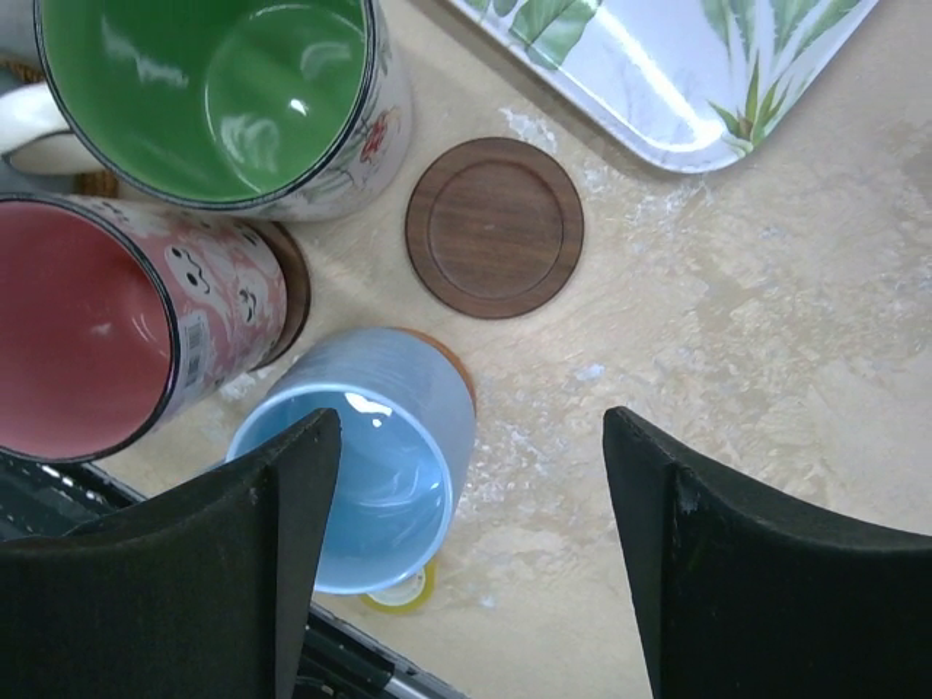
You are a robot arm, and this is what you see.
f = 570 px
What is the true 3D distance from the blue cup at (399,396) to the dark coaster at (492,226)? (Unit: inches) 4 inches
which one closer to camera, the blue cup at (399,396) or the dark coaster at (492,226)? the blue cup
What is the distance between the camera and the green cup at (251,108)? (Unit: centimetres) 27 centimetres
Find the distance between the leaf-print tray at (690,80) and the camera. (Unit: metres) 0.28 metres
